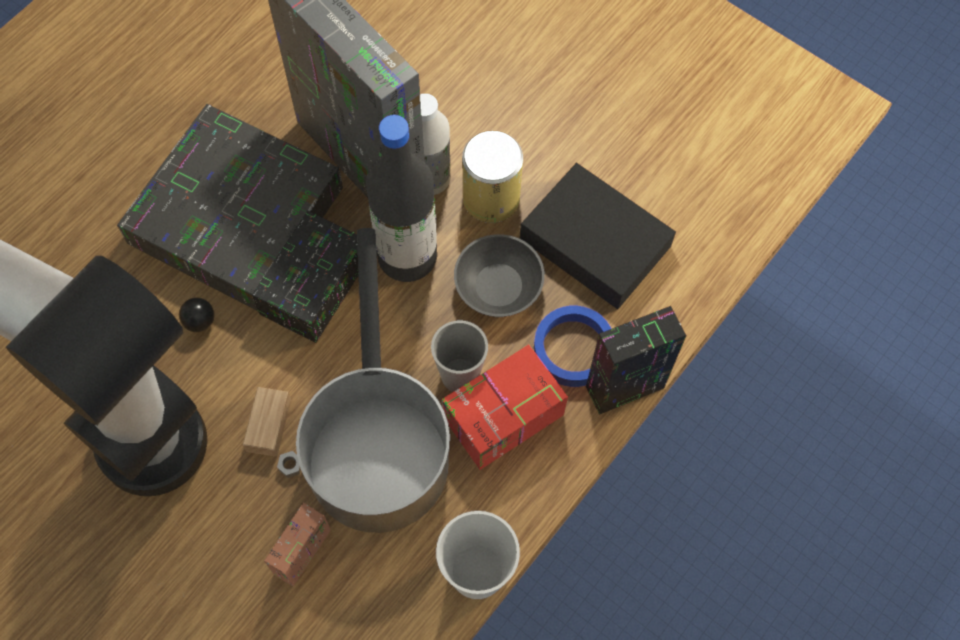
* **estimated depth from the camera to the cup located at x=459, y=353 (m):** 1.5
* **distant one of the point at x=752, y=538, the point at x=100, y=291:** point at x=752, y=538
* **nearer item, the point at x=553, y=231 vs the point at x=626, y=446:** point at x=553, y=231
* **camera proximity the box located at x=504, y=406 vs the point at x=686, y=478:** box located at x=504, y=406
